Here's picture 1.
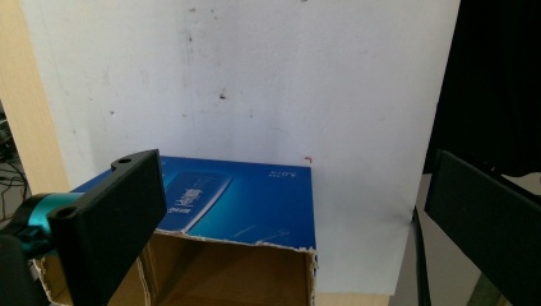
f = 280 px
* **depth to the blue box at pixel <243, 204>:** 11 inches
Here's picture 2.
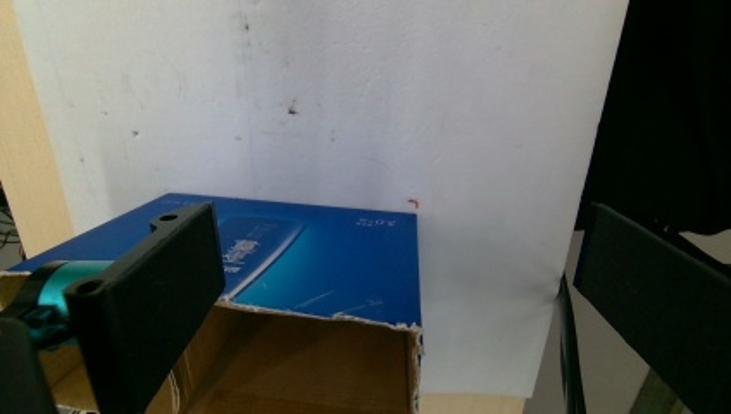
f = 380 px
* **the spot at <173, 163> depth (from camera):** 14 inches
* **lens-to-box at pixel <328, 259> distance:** 10 inches
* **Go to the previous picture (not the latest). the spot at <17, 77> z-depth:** 14 inches
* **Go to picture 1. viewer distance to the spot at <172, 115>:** 14 inches
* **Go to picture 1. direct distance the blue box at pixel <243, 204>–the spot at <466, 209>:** 8 inches
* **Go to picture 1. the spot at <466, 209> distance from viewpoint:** 3 inches
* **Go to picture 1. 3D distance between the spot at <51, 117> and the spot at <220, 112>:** 9 inches
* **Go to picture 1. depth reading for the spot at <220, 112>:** 14 inches
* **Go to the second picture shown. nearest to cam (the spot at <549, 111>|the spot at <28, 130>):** The spot at <549, 111>
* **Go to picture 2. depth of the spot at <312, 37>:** 12 inches
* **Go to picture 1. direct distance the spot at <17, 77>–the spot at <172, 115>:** 9 inches
